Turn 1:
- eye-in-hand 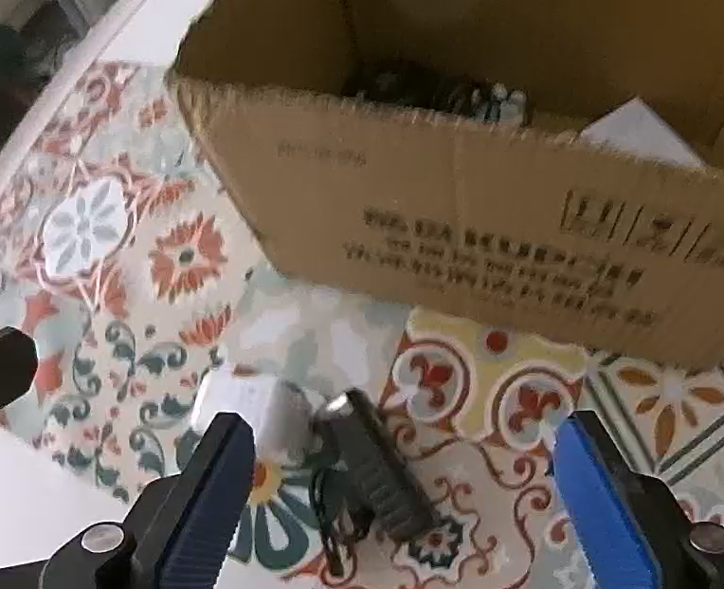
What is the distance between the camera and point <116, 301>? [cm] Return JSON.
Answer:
{"estimate_cm": 33.0}
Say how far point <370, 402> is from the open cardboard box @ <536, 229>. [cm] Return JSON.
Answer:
{"estimate_cm": 11.6}
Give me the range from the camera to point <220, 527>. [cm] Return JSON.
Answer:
{"estimate_cm": 9.6}
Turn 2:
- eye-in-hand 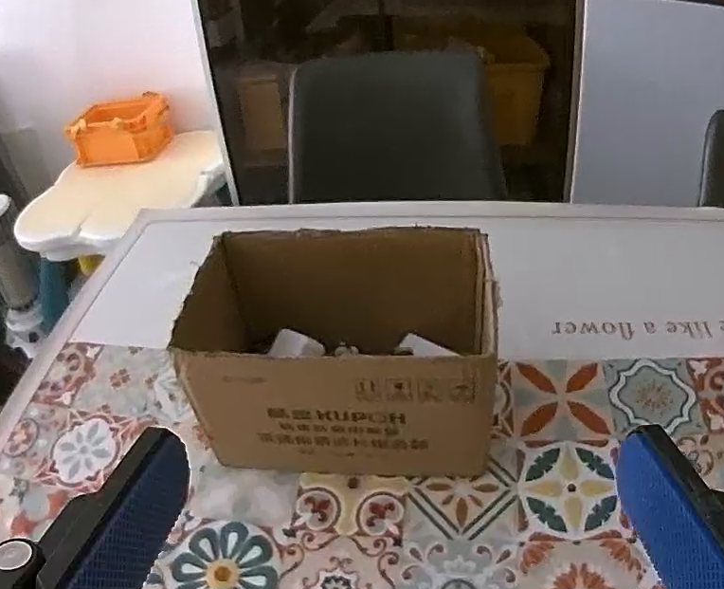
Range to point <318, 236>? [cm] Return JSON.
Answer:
{"estimate_cm": 49.7}
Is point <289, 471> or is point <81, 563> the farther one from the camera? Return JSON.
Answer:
{"estimate": "point <289, 471>"}
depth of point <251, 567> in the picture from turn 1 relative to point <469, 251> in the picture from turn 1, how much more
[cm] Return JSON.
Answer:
{"estimate_cm": 3.6}
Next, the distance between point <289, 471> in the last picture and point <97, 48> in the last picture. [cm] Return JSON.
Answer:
{"estimate_cm": 166.6}
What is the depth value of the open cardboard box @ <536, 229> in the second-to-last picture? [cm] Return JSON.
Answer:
{"estimate_cm": 18.4}
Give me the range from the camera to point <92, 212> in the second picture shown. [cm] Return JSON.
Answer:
{"estimate_cm": 142.6}
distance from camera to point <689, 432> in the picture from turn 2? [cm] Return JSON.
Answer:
{"estimate_cm": 46.2}
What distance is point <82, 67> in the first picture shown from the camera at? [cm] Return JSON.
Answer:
{"estimate_cm": 44.4}
